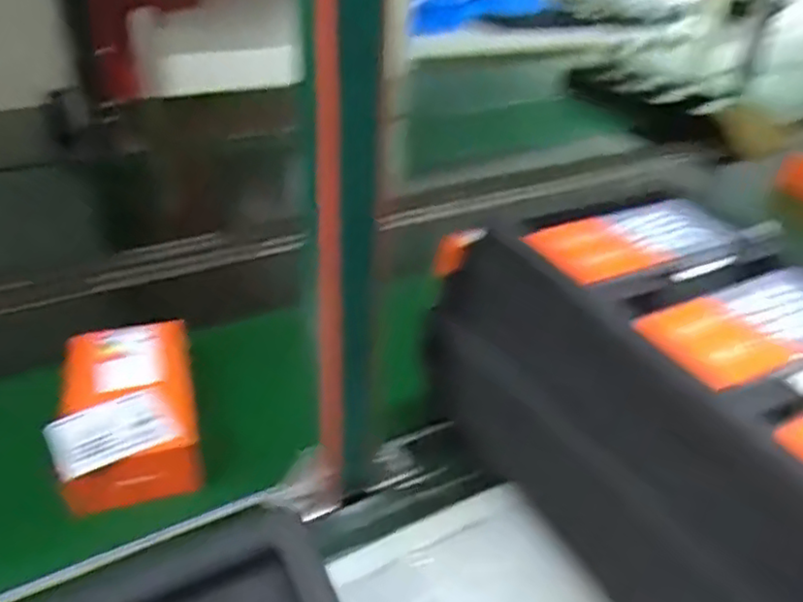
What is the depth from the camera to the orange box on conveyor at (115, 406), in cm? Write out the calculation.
Opposite edges: (107, 329), (133, 505)
Actual size across the line of sight ≈ 15.9 cm
Size in pixels = √((133 - 107)² + (505 - 329)²) = 178 px
Focal length ≈ 670 px
Depth = focal length · actual size / size in pixels = 670 · 15.9 / 178 = 59.8 cm
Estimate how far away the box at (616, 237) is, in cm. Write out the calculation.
Opposite edges: (548, 260), (722, 222)
Actual size across the line of sight ≈ 14.6 cm
Size in pixels = √((722 - 548)² + (260 - 222)²) = 178 px
Depth = focal length · actual size / size in pixels = 670 · 14.6 / 178 = 55.0 cm
